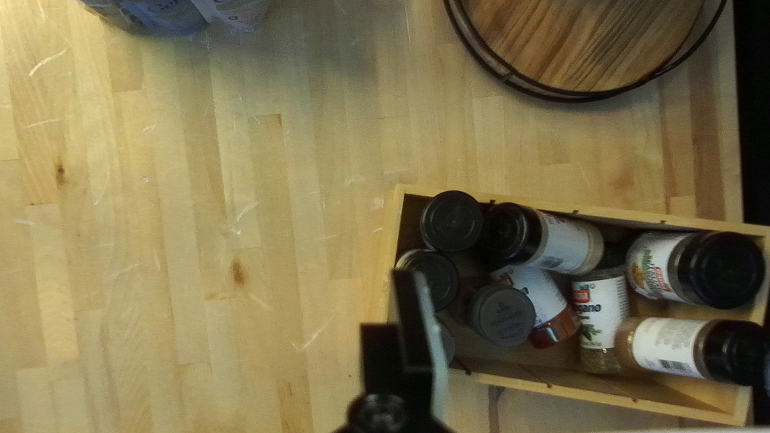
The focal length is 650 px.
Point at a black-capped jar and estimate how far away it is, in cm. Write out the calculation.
Pixel: (538, 239)
Opposite edges: (536, 267), (548, 212)
Span in pixels = √((548 - 536)² + (267 - 212)²) = 56 px
Physical span ≈ 4.2 cm
Depth = focal length × physical span / span in pixels = 650 × 4.2 / 56 = 48.8 cm
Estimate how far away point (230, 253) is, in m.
0.572
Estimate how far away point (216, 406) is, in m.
0.581
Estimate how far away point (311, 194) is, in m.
0.571
